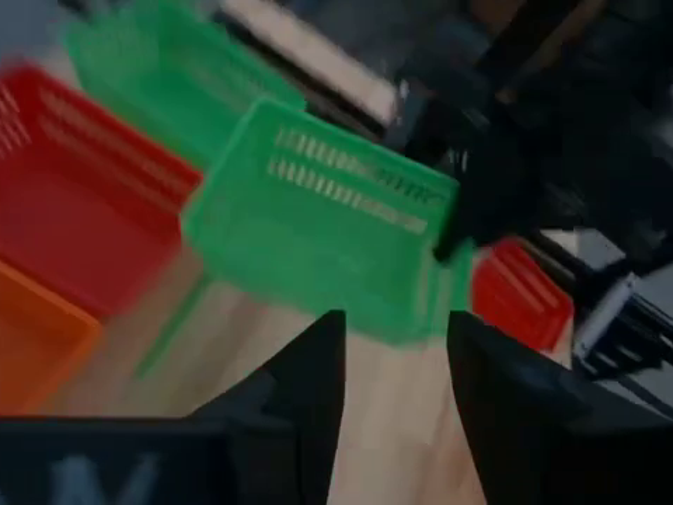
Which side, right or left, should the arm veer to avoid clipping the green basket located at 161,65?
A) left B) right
B
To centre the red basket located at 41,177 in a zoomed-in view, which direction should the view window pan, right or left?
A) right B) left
B
